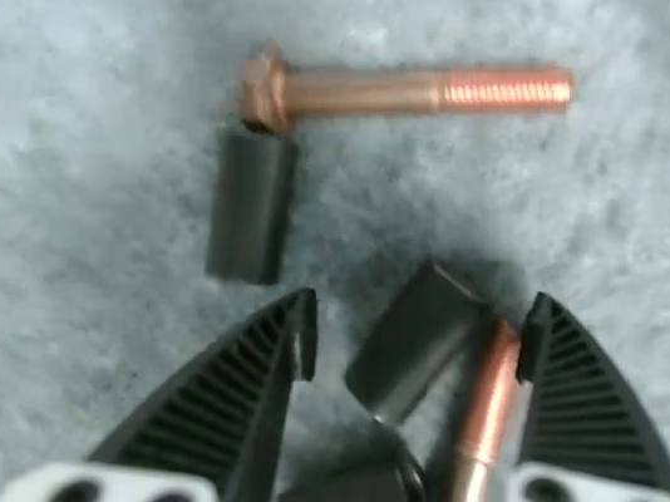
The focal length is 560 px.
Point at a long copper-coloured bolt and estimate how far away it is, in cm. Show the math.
Pixel: (280, 94)
Edge pixels: (244, 86), (544, 110)
Apparent span = √((544 - 244)² + (110 - 86)²) = 301 px
Real span ≈ 6.8 cm
Depth = focal length · real span / apparent span = 560 · 6.8 / 301 = 12.7 cm
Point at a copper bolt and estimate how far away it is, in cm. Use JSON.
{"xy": [484, 426], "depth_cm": 12.3}
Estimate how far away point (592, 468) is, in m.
0.081
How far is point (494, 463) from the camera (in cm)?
12.5
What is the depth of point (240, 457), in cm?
8.2
